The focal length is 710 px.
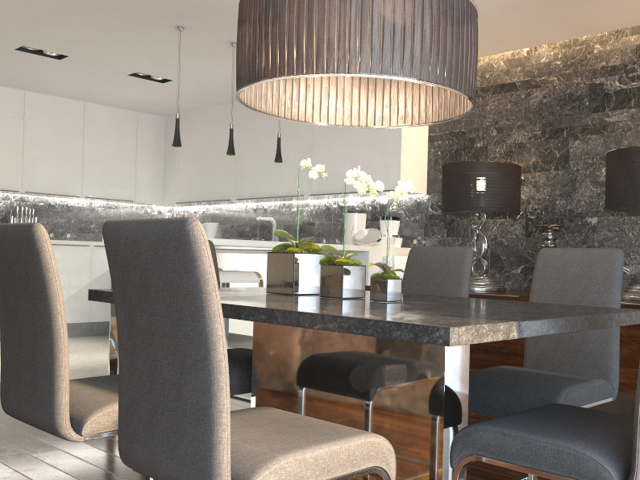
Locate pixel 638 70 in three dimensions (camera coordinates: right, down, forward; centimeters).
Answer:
(219, -117, 474)

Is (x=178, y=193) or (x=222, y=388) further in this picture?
(x=178, y=193)

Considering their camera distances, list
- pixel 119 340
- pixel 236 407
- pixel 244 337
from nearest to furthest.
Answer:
pixel 119 340, pixel 236 407, pixel 244 337

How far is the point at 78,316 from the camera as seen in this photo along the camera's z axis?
24.8 feet

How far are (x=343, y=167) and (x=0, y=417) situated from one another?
3474 millimetres

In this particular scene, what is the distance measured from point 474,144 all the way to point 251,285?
2.43m

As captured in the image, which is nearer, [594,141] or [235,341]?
[594,141]

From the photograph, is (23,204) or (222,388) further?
(23,204)

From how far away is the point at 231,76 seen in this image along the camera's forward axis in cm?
648

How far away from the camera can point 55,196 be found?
7.76m

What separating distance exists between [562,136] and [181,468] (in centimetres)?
443

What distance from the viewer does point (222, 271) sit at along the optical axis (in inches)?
165

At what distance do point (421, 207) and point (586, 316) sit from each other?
4.27 metres

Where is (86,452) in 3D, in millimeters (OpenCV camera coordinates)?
(-1034, 947, 3236)

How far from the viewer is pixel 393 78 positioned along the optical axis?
202cm

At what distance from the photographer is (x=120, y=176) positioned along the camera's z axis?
8.17 meters

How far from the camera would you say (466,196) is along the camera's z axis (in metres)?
5.03

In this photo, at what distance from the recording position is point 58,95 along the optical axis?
25.1ft

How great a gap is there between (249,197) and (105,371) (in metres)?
2.52

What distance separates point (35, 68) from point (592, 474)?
625 centimetres

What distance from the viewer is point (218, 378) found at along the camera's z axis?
1364 mm

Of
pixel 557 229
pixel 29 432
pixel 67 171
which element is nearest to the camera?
pixel 29 432

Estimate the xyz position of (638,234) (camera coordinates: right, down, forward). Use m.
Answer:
(2.18, -0.04, 4.69)
